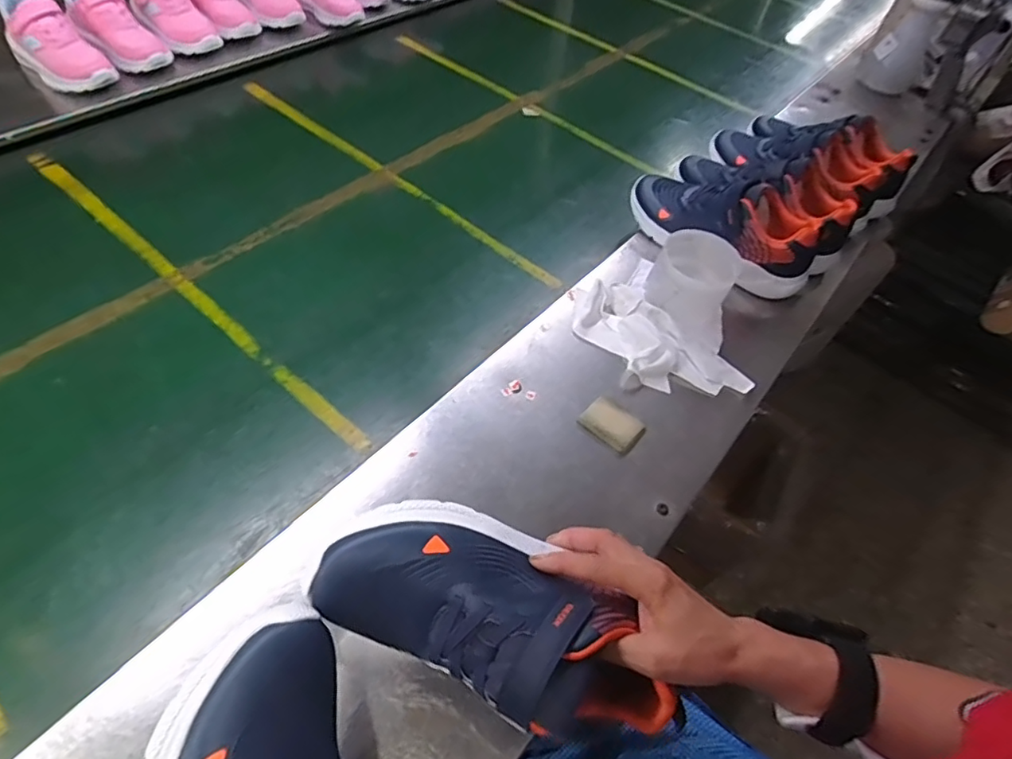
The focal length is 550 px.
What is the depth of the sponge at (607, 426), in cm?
59.5
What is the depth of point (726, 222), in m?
0.711
